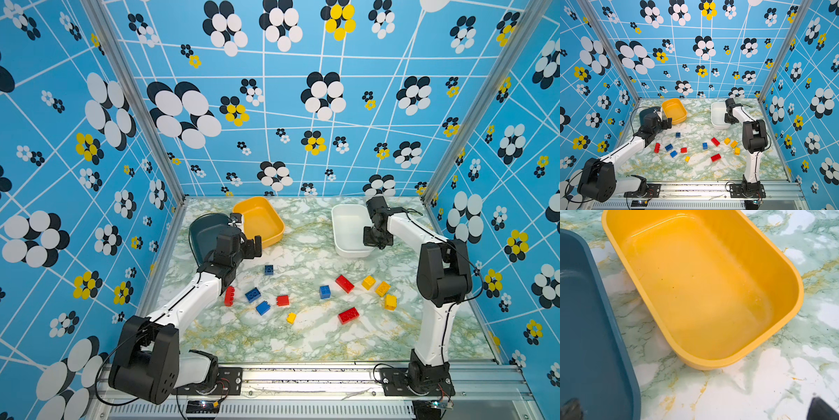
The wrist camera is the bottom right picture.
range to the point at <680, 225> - 35.4 centimeters
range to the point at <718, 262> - 33.1 centimeters
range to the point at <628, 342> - 27.7 centimeters
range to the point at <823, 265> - 34.9 centimeters
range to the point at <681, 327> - 28.8 centimeters
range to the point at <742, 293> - 31.3 centimeters
